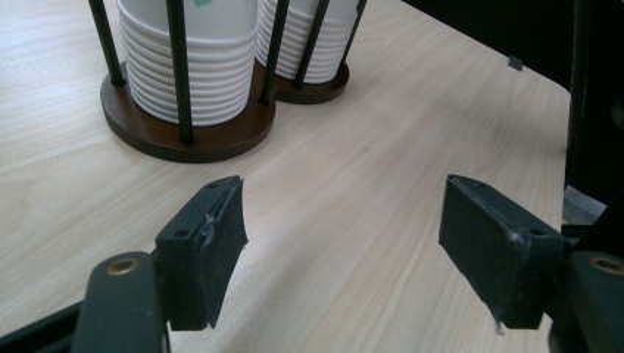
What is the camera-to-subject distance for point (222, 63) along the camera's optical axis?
0.167 m

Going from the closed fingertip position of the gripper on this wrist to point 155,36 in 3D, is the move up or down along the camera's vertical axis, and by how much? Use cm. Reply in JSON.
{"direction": "up", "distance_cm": 7.5}

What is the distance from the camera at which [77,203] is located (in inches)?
5.95

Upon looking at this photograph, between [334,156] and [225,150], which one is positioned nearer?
[225,150]

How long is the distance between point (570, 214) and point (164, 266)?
5.465 ft

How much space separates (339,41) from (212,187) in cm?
18.8

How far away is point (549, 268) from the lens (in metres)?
0.064

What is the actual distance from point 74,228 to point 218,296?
0.106 meters

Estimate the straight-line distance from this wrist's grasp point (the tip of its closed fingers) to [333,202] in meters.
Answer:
0.084

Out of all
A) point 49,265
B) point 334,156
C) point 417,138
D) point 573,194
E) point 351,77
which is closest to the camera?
point 49,265

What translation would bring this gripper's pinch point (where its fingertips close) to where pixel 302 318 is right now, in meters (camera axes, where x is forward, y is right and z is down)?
(0.032, -0.014, 0.057)

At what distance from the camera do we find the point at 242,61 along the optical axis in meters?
0.177

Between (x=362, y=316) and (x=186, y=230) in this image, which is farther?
(x=362, y=316)

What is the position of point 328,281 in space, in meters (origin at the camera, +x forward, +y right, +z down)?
(0.161, 0.008, 0.053)

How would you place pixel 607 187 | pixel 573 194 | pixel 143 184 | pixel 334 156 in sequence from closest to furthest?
pixel 143 184 < pixel 334 156 < pixel 607 187 < pixel 573 194

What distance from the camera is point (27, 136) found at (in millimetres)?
168

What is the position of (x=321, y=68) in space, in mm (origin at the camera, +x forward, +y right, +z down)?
(249, 7, -85)

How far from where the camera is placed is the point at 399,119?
282 millimetres

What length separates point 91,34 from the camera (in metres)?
0.241

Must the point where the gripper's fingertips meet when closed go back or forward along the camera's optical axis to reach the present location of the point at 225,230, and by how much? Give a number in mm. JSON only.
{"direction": "back", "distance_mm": 29}

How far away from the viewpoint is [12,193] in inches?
5.76

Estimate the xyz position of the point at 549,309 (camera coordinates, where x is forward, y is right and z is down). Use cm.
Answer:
(6.4, 4.8, 2.7)

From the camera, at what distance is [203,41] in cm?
15.4

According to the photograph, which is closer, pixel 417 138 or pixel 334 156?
pixel 334 156

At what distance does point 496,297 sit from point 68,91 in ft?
0.799

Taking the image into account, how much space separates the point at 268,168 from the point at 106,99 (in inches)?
4.04

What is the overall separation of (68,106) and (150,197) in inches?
3.35
